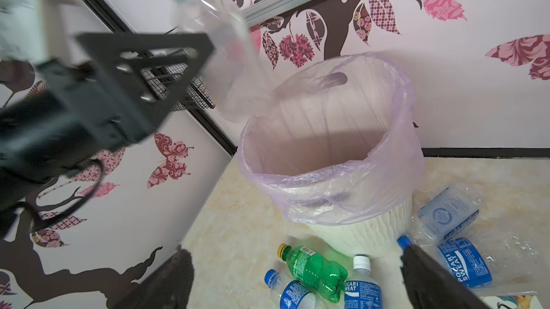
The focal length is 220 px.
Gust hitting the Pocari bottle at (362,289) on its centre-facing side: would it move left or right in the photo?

right

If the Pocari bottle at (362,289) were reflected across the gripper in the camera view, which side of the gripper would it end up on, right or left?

left

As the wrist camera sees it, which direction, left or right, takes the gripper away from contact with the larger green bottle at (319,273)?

left

